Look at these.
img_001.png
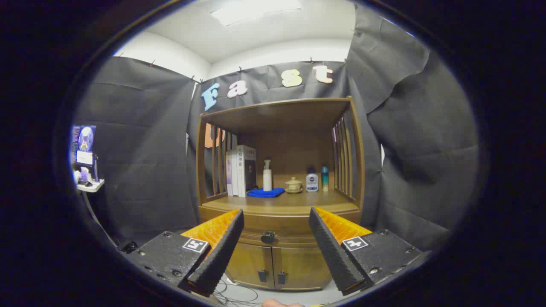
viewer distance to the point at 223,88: 130.1 cm
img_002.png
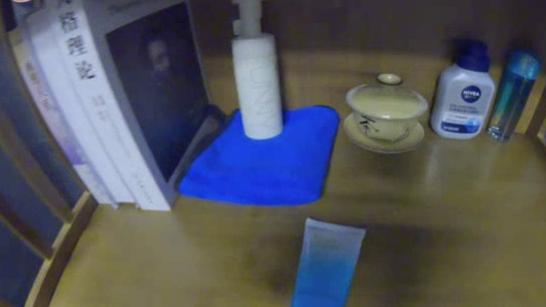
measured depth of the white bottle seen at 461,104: 30.0 cm
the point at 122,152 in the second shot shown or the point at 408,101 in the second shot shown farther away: the point at 408,101 in the second shot shown
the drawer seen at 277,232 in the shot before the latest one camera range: 34.8 cm
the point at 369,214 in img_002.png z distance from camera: 26.0 cm
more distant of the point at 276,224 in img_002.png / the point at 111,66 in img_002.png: the point at 276,224 in img_002.png
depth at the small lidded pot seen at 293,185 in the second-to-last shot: 63.5 cm
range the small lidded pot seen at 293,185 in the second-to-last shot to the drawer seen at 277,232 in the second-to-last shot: 31.5 cm
